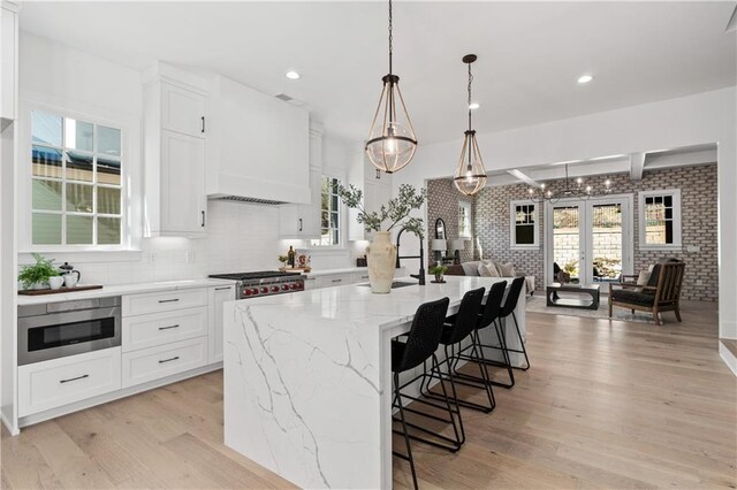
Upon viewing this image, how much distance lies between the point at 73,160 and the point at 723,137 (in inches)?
272

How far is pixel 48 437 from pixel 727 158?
273 inches

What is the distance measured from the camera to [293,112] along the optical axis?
479 centimetres

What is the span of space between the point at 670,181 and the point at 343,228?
7242 millimetres

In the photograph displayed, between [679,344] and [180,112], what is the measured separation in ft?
20.3

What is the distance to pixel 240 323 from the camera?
7.49 ft

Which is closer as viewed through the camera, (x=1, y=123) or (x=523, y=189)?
(x=1, y=123)

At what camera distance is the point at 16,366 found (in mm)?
2564

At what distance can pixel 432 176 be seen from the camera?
6.77 meters

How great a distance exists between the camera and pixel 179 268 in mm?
4051

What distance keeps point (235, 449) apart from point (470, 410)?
5.42ft

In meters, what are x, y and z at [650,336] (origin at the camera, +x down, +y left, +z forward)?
(1.19, -3.66, 4.98)

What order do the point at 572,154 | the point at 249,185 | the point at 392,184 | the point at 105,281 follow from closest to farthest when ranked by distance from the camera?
the point at 105,281 < the point at 249,185 < the point at 572,154 < the point at 392,184

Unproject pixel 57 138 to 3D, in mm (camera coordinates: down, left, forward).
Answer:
(-925, 2704, 3324)

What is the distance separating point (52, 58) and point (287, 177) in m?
2.36

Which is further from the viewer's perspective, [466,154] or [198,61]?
[466,154]

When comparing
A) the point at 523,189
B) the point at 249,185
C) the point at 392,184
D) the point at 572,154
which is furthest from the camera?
the point at 523,189

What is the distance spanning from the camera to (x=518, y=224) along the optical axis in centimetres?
1005

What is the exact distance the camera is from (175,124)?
3.76m

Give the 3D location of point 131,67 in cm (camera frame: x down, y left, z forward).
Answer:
(-173, 230, 373)

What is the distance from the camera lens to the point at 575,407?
2877mm

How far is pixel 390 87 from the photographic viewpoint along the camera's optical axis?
2604 mm

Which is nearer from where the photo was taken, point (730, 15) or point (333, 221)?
point (730, 15)
